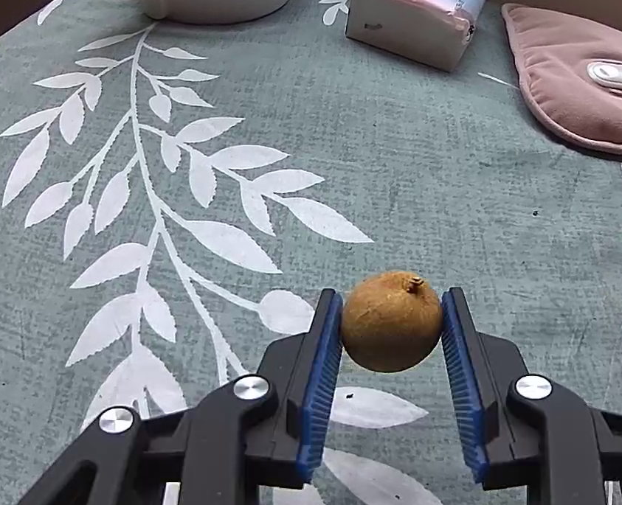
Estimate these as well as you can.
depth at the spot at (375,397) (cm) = 15
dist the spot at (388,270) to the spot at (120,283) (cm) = 11
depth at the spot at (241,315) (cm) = 17
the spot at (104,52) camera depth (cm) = 27
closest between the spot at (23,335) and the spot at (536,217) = spot at (23,335)
